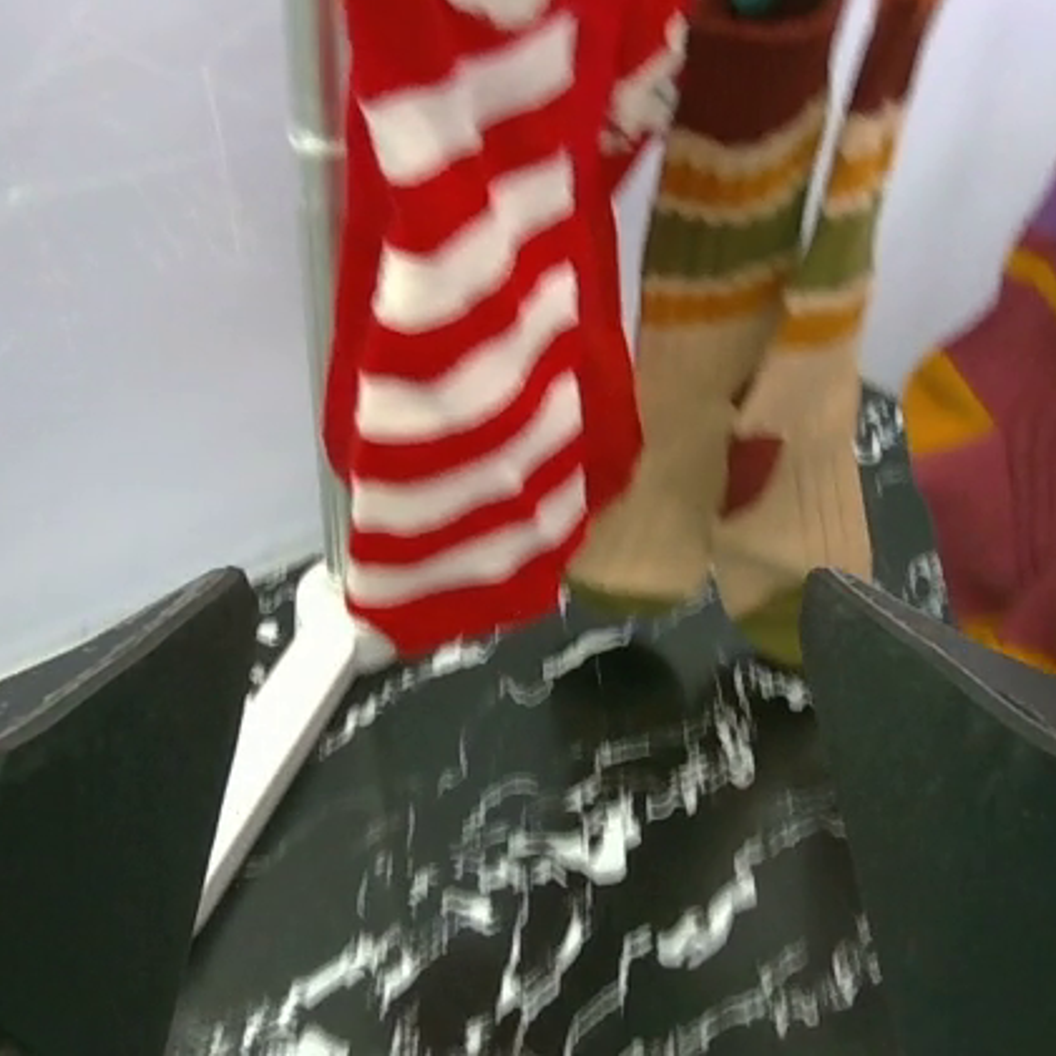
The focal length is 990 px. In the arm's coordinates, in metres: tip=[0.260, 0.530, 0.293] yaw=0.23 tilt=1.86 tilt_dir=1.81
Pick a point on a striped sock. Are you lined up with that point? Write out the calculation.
Striped sock: pixel (790, 516)
Going straight down, the gripper lands: below the image
Error right in the image ≈ 0.114 m
Error up in the image ≈ 0.221 m
Image right, in the arm's axes = (cos(yaw), sin(yaw)) = (cos(0.23), sin(0.23)) = (0.974, 0.228)
Image up, in the arm's axes = (-sin(yaw), cos(yaw)) = (-0.228, 0.974)
Move = error right × image right + error up × image up = 0.114 × (0.974, 0.228) + 0.221 × (-0.228, 0.974) = (0.061, 0.241) m
Goal = tip + move = (0.260, 0.530) + (0.061, 0.241) = (0.321, 0.771) m
Length of the move = √(0.061² + 0.241²) = 0.249 m
Lined up (within 0.02 m)? 0.249 ≥ 0.02, so no
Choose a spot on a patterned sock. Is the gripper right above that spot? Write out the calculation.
Patterned sock: pixel (748, 132)
Going straight down, the gripper lands: below the image
Error right in the image ≈ 0.072 m
Error up in the image ≈ 0.211 m
Image right, in the arm's axes = (cos(yaw), sin(yaw)) = (cos(0.23), sin(0.23)) = (0.974, 0.228)
Image up, in the arm's axes = (-sin(yaw), cos(yaw)) = (-0.228, 0.974)
Move = error right × image right + error up × image up = 0.072 × (0.974, 0.228) + 0.211 × (-0.228, 0.974) = (0.022, 0.222) m
Goal = tip + move = (0.260, 0.530) + (0.022, 0.222) = (0.282, 0.752) m
Length of the move = √(0.022² + 0.222²) = 0.223 m
Lined up (within 0.02 m)? 0.223 ≥ 0.02, so no
